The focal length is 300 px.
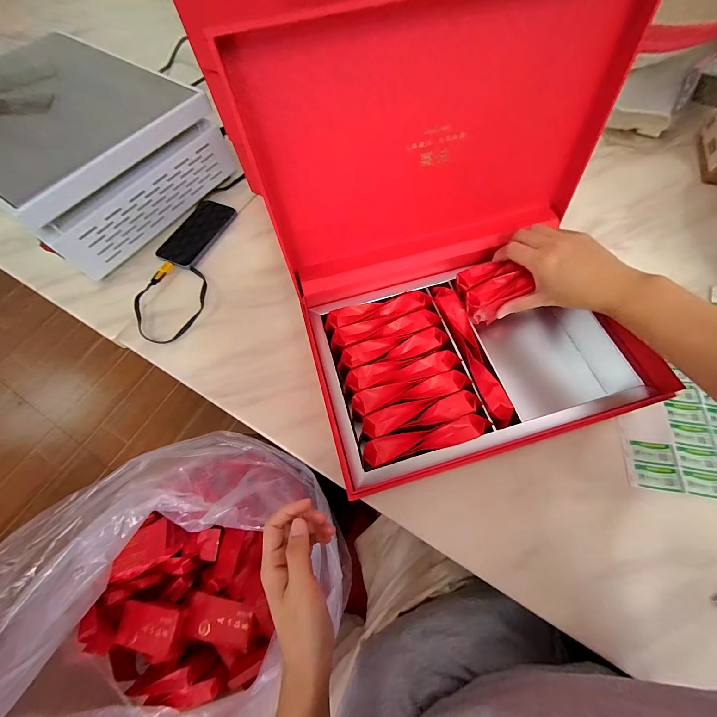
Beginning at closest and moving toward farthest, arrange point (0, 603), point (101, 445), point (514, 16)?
point (514, 16), point (0, 603), point (101, 445)

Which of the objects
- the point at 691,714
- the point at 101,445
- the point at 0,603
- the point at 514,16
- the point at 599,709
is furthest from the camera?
the point at 101,445

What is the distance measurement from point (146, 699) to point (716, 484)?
77.7 centimetres

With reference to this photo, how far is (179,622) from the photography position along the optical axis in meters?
0.45

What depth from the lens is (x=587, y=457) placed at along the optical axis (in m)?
0.36

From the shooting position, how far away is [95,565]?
0.31 metres

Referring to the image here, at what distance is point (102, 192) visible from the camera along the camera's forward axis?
1.441 ft

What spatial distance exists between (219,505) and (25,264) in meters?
0.50

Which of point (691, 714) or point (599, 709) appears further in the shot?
point (599, 709)

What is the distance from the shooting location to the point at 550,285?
1.089 feet

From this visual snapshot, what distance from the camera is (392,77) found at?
301mm

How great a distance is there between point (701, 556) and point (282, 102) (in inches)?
23.56

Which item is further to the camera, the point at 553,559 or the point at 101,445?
the point at 101,445

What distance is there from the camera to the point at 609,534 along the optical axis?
32.9cm

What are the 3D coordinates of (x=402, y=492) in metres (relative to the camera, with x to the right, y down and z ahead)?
(0.051, 0.156, 0.351)

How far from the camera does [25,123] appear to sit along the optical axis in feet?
1.55

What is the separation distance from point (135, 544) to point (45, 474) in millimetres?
1039

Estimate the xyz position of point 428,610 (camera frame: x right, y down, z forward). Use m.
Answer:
(0.084, 0.303, 0.363)

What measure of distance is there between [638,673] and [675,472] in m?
0.20

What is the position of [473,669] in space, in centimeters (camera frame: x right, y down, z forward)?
(12.3, 33.2, 32.4)

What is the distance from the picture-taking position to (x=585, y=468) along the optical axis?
14.10 inches

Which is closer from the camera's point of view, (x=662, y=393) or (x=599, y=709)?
(x=599, y=709)

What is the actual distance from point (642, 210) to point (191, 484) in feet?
2.64
